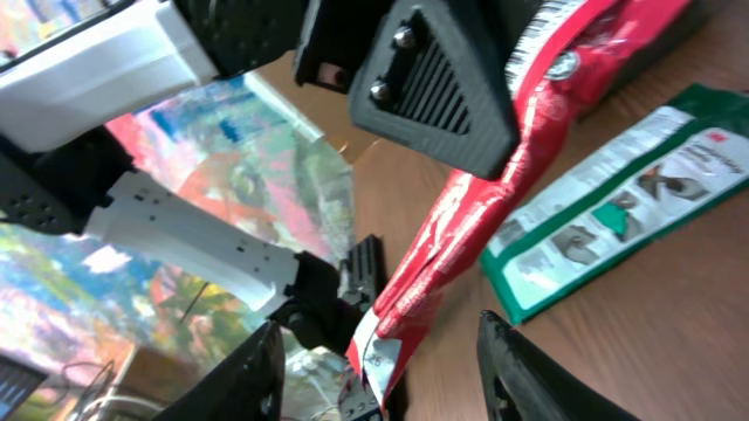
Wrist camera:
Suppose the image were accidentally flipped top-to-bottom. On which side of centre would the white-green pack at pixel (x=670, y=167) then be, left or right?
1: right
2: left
1
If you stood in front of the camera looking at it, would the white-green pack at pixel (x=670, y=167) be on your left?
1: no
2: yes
2
